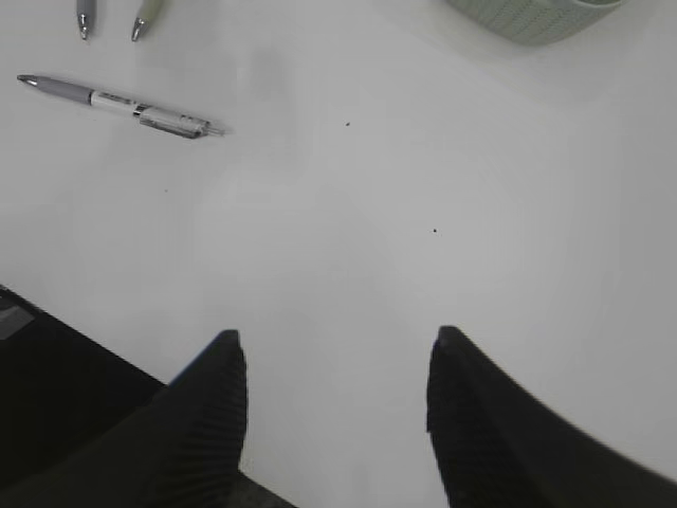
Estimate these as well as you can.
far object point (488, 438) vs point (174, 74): point (174, 74)
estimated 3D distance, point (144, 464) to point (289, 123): 34.5 centimetres
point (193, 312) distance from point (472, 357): 30.7 centimetres
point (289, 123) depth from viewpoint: 39.3 centimetres
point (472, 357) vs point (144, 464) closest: point (144, 464)
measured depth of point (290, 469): 37.0 centimetres
